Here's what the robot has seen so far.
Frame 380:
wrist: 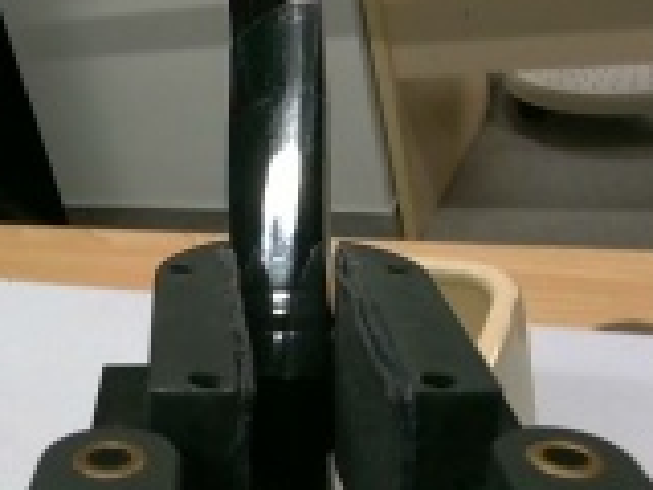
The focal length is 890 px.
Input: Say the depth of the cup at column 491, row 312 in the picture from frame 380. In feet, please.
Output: ~0.8 feet.
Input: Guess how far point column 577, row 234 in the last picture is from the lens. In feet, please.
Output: ~5.4 feet.
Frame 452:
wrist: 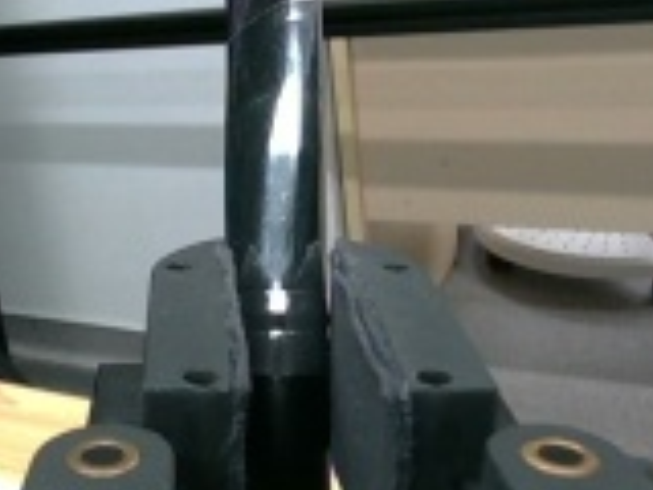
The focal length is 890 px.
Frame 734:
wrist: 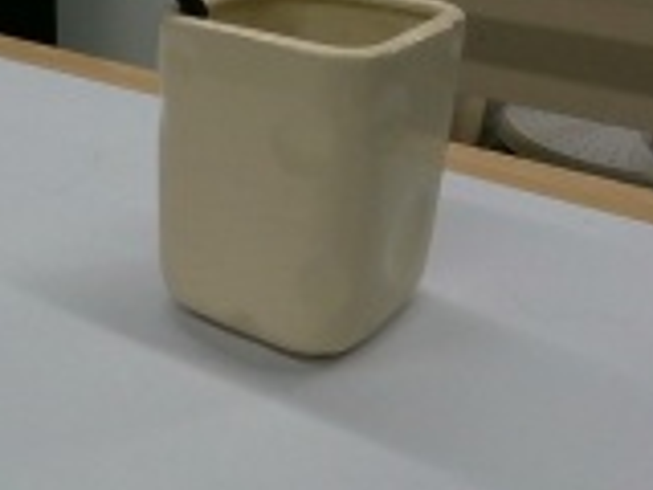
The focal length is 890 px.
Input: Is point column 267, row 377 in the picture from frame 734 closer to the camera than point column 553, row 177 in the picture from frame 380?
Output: Yes.
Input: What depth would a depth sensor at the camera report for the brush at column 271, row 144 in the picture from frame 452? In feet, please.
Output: ~0.4 feet.
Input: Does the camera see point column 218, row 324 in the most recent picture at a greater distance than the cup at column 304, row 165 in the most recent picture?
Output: Yes.
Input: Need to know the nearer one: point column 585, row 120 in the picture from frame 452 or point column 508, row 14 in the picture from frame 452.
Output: Point column 508, row 14 in the picture from frame 452.
